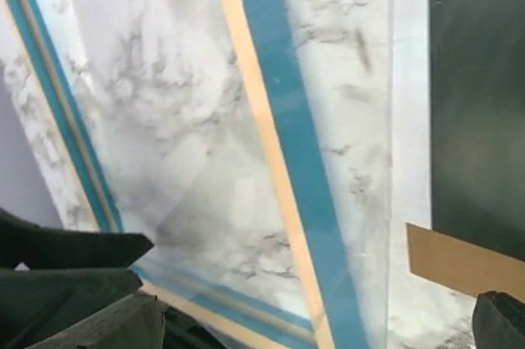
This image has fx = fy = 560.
Estimate the left/right move needed to align the gripper with the blue strip at (300, 168). Give it in cm. Round it. Use a full sentence.
Seen from the wrist camera, the blue strip at (300, 168) is offset from the fingertips by 1 cm left.
Would the hand remain short of the blue strip at (300, 168) following a 8 cm forward move along its axis?
Yes.
